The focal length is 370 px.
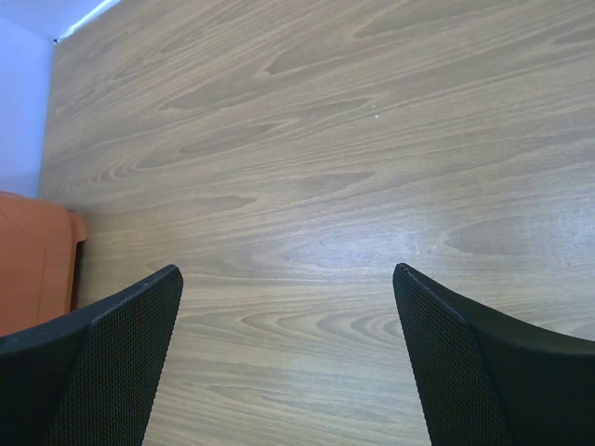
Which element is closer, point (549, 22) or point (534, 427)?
point (534, 427)

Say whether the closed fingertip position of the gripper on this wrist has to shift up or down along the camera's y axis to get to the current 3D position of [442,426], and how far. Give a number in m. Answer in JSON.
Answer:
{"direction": "down", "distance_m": 0.037}

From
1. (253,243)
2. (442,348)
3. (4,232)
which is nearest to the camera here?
(442,348)

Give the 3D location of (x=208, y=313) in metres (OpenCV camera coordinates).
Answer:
(-0.104, 0.101, 0.414)

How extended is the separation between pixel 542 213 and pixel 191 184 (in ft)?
1.215

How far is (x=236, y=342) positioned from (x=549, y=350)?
35.9 centimetres

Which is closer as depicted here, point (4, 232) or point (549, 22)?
point (549, 22)

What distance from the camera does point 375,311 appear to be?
0.312 metres

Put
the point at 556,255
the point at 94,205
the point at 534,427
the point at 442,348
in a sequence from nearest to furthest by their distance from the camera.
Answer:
the point at 534,427
the point at 442,348
the point at 556,255
the point at 94,205

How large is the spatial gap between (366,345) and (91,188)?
1.670 ft

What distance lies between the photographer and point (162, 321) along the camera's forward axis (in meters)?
0.129

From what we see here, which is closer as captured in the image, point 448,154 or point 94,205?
point 448,154

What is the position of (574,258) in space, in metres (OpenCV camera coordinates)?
(0.185, 0.023, 0.244)

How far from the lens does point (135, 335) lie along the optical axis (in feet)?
0.355

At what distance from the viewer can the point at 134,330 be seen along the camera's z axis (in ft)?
0.353

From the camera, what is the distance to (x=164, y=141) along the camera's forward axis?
1.645 feet

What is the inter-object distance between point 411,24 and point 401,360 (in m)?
0.296

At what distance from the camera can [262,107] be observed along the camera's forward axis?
1.354ft

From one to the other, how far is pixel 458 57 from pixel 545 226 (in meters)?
0.155

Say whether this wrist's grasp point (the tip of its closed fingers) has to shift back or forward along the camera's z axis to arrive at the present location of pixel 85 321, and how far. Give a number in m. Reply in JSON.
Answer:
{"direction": "back", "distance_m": 0.059}

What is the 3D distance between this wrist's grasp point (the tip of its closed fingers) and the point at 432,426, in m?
0.074

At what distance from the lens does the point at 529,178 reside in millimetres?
264

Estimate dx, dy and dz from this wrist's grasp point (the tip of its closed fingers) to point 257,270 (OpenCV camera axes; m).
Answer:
(-0.038, 0.029, 0.236)

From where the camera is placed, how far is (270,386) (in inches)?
14.09

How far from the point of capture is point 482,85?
29.1cm

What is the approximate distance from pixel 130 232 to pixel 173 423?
10.08 inches

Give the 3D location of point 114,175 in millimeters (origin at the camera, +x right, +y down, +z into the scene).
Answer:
(-284, -76, 556)
